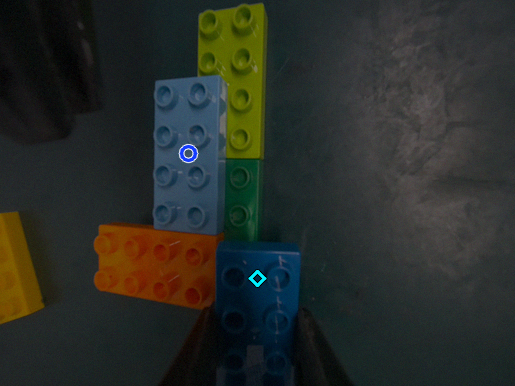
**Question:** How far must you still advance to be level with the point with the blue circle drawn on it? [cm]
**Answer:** About 3 cm.

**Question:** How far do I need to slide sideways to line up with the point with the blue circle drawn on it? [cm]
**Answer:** 3 cm to the left.

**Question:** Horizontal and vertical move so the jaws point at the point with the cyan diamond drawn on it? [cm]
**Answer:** 0 cm to the left; 3 cm up.

